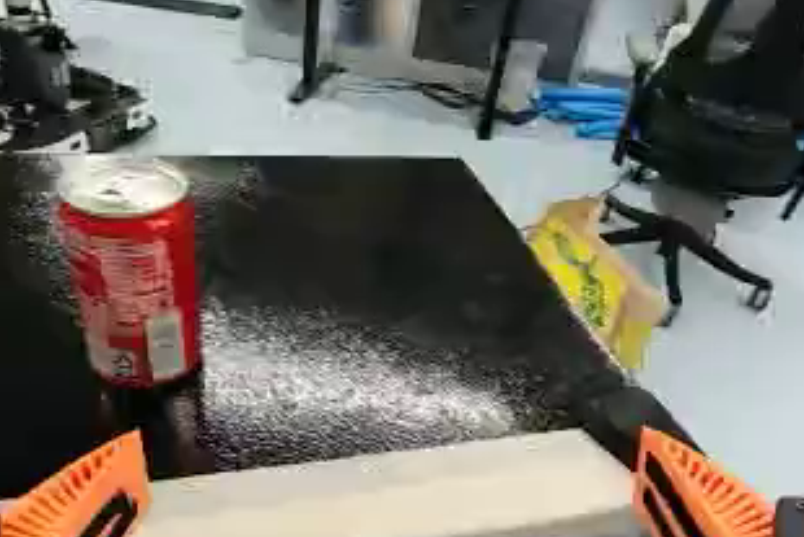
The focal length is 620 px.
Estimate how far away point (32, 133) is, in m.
1.985
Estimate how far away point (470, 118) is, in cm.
299.9
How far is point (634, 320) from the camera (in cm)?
149.4
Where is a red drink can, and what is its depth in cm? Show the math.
Pixel: (128, 208)
Edge pixels: (73, 275), (194, 266)
Size in the image = √((194 − 73)² + (275 − 266)²) = 121 px
Actual size ≈ 5.3 cm
Depth = focal length × actual size ÷ size in the image = 620 × 5.3 ÷ 121 = 27.2 cm
